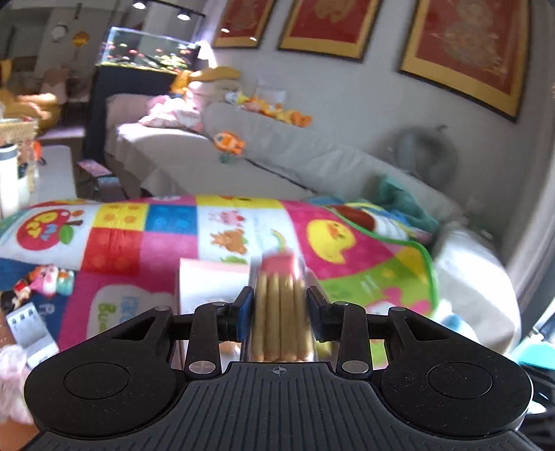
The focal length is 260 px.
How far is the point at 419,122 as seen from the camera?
106.7cm

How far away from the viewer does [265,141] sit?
143.1cm

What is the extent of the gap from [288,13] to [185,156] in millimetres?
1349

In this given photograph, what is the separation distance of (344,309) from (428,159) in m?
1.17

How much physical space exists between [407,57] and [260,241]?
128.4cm

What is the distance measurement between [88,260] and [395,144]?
4.117ft

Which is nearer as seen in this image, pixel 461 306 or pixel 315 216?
pixel 461 306

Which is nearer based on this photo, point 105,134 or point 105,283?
point 105,283

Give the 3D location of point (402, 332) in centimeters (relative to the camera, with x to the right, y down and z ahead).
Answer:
(4.0, 3.4, 7.3)

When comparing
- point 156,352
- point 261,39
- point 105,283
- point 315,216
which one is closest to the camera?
point 156,352

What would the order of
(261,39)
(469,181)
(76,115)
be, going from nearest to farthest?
1. (469,181)
2. (261,39)
3. (76,115)

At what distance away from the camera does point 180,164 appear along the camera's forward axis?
1130 mm

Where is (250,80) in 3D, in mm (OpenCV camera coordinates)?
(-211, -1142, 1754)

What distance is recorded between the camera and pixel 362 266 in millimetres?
507

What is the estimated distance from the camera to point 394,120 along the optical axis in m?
1.15

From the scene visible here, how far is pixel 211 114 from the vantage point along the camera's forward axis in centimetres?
171.0

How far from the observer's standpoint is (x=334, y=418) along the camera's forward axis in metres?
0.04

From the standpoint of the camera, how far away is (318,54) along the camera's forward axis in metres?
1.36

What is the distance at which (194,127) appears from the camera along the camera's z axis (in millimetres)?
1730

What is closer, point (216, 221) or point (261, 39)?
point (216, 221)

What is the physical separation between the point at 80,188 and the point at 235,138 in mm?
1012

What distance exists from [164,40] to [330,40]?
63.06 inches

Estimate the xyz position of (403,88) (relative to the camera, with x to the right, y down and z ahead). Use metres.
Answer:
(0.653, -0.724, 1.085)
